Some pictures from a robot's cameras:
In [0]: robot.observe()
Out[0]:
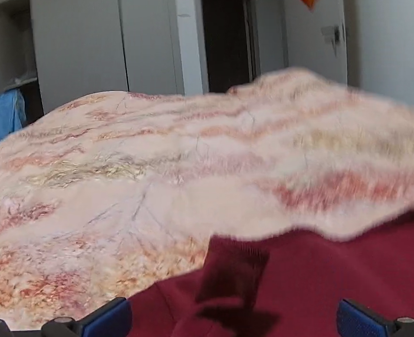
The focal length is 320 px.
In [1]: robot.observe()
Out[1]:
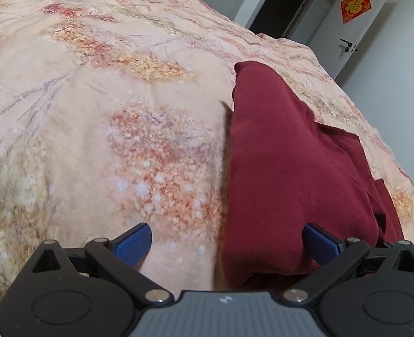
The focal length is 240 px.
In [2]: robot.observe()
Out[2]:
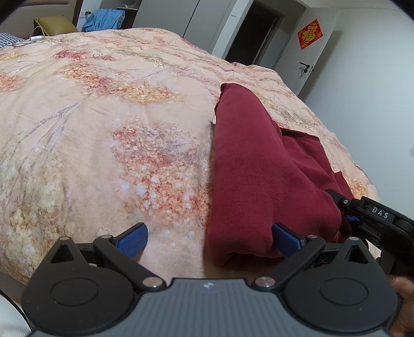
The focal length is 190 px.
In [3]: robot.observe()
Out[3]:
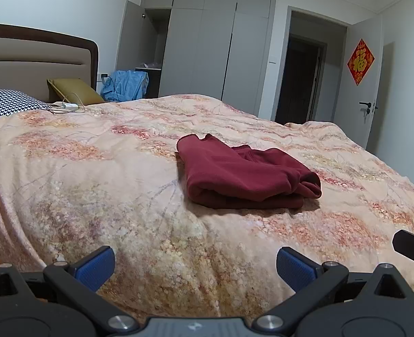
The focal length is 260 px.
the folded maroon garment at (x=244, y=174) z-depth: 40.6 centimetres
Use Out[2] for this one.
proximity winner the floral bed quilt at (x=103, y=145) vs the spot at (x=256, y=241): The spot at (x=256, y=241)
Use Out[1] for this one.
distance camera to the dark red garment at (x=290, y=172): 15.3 centimetres
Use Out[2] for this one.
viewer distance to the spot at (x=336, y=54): 175.8 centimetres
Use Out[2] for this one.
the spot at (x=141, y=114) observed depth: 24.7 centimetres
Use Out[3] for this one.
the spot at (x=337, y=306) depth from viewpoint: 5.9 centimetres
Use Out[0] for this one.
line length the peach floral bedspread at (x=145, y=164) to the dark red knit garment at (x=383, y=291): 44.7 centimetres
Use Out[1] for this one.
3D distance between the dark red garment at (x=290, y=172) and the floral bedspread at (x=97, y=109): 17.9 centimetres
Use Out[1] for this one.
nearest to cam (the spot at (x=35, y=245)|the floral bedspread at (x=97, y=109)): The spot at (x=35, y=245)
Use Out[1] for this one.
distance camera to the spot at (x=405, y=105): 143.0 centimetres
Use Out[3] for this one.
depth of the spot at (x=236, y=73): 300.9 centimetres
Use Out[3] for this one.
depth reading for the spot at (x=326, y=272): 8.5 centimetres
